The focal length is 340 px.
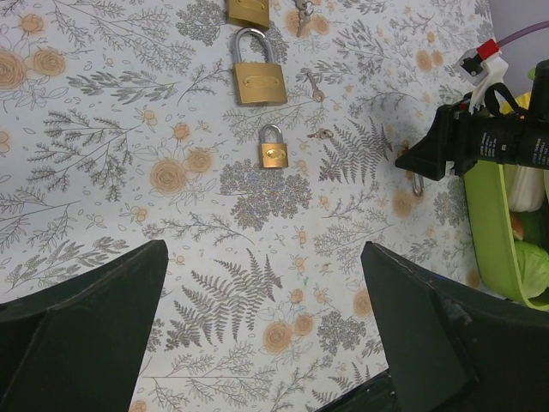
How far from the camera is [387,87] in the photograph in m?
0.54

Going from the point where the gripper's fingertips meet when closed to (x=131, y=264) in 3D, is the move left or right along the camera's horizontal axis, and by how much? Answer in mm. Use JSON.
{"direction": "left", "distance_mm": 45}

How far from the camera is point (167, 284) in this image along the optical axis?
1.211 feet

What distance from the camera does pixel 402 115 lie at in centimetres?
55.5

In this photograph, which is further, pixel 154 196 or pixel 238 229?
pixel 238 229

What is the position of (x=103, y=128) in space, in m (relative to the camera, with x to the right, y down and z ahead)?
(-0.173, -0.085, 0.351)

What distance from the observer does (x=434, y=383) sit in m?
0.09

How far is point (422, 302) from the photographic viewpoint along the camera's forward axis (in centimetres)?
9.3

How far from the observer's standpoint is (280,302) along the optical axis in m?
0.43

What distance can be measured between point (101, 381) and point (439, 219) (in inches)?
23.45

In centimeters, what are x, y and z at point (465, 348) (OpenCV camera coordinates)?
(4.3, 3.1, 7.3)

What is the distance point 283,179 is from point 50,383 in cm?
38.6

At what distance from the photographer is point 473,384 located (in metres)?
0.07

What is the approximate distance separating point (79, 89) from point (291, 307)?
0.35m

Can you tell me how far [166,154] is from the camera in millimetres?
378

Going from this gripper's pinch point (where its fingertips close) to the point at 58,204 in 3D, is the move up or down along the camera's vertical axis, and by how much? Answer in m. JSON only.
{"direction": "up", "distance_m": 0.022}

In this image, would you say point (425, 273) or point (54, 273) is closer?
point (425, 273)

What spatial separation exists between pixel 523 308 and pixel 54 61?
1.358ft

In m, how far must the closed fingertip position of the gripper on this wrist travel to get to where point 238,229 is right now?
0.26

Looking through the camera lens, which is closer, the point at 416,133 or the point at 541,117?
the point at 541,117

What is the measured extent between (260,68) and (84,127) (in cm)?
21.6

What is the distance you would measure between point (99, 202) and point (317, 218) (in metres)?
0.27

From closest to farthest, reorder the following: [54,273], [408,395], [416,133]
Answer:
1. [408,395]
2. [54,273]
3. [416,133]

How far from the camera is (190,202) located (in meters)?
0.39

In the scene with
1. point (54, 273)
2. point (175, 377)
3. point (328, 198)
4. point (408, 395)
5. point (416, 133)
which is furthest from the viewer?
point (416, 133)

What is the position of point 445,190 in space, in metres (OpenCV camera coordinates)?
(0.315, -0.034, 0.591)

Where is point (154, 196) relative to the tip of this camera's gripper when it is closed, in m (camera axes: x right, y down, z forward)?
(-0.123, -0.032, 0.220)
